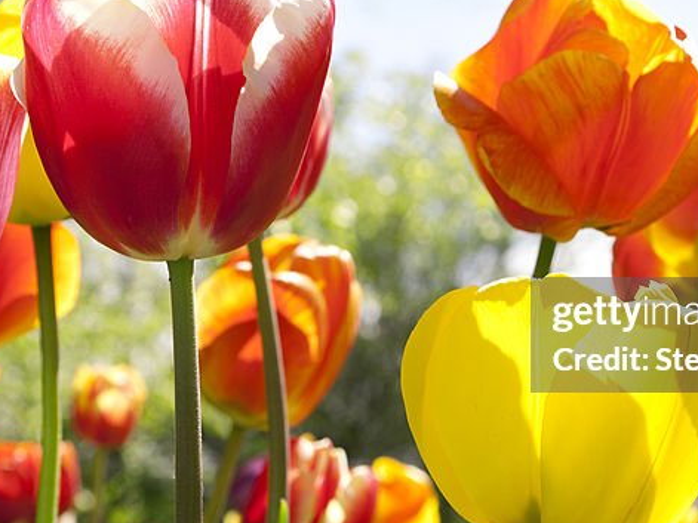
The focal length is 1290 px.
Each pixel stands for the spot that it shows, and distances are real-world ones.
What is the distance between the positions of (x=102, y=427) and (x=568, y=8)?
600 millimetres

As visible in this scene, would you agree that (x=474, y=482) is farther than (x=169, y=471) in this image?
No

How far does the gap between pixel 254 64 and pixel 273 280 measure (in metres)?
0.20

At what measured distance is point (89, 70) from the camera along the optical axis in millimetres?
269

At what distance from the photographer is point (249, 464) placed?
30.3 inches

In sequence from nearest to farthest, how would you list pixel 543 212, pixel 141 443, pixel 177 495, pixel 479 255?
pixel 177 495, pixel 543 212, pixel 141 443, pixel 479 255

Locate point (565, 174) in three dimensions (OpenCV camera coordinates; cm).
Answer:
(6, -3, 39)

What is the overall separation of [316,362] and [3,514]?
0.40m

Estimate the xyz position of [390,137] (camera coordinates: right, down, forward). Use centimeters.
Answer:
(17, -50, 520)

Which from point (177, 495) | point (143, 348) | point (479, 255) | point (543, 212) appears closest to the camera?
point (177, 495)

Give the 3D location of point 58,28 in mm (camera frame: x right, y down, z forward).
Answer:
(-61, -48, 268)

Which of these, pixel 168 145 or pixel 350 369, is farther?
pixel 350 369

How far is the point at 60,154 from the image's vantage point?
27 centimetres

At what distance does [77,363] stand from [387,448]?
1.96 m

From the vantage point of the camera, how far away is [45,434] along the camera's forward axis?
0.38 metres

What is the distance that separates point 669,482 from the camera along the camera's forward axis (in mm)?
277

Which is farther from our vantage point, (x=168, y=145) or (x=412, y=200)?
(x=412, y=200)

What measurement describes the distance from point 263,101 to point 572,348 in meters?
0.09

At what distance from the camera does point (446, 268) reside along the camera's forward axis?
565 cm

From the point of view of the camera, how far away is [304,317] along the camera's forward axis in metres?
0.47

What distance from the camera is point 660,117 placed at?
0.38 m

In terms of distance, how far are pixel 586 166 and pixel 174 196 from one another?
157 mm

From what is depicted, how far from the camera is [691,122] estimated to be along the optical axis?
14.9 inches
